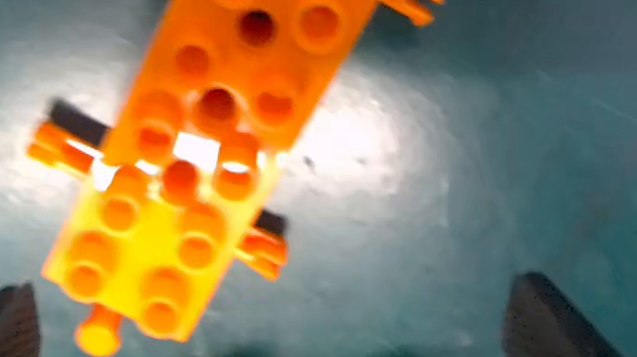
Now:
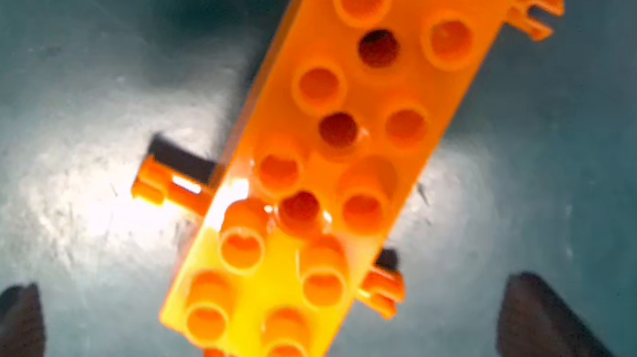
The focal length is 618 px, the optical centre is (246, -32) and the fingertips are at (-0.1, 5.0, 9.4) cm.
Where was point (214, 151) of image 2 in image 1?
[110, 117]
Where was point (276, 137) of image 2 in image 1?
[154, 109]
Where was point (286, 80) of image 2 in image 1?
[163, 55]
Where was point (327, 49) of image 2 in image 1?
[201, 28]
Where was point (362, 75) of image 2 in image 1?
[238, 53]
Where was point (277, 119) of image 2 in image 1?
[155, 92]
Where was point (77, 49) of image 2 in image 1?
out of view
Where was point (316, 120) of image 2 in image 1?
[193, 95]
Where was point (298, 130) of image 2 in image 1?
[175, 103]
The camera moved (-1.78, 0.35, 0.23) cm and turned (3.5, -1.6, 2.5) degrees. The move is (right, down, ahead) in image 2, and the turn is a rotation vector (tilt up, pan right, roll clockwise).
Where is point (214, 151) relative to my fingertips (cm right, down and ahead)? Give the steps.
In image 1: (110, 117)
Lens distortion: small
Corrected for the turn = (110, 117) rotated by (-3.5, 1.6, -2.5) degrees = (133, 162)
Disparity in x = 133 - 214 = -81 px
Pixels from centre = 133 - 246 = -113 px
Depth = (focal length * move right - pixels from centre * move ahead) / disparity = (618 * (-1.78) - (-113) * 0.23) / (-81) = (-1100.04 - (-25.99)) / (-81) = -1074.05 / (-81) = 13.3 cm
Right of the camera ~ -0.7 cm
Down from the camera ~ 3.7 cm
Offset = (right, down, depth) - fingertips = (-0.7, 3.7, 13.3) - (-0.1, 5.0, 9.4) = (-0.6, -1.3, 3.9) cm
Between the fingers? no
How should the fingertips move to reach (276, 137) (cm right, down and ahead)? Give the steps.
In image 1: (154, 109)
Lens distortion: small
Corrected for the turn = (154, 109) rotated by (-3.5, 1.6, -2.5) degrees = (177, 152)
Disparity in x = 177 - 276 = -99 px
Pixels from centre = 177 - 246 = -69 px
Depth = (focal length * move right - pixels from centre * move ahead) / disparity = (618 * (-1.78) - (-69) * 0.23) / (-99) = (-1100.04 - (-15.87)) / (-99) = -1084.17 / (-99) = 11.0 cm
Right of the camera ~ 0.5 cm
Down from the camera ~ 2.8 cm
Offset = (right, down, depth) - fingertips = (0.5, 2.8, 11.0) - (-0.1, 5.0, 9.4) = (0.6, -2.2, 1.6) cm
Between the fingers? no
